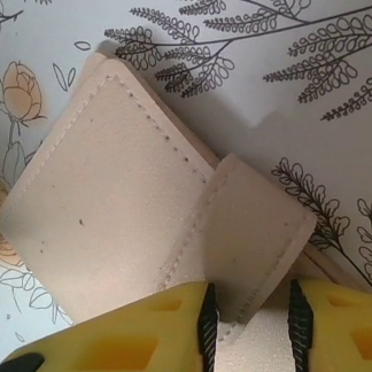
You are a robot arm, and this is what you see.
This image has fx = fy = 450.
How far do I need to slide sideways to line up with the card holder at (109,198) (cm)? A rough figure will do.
Left 3 cm

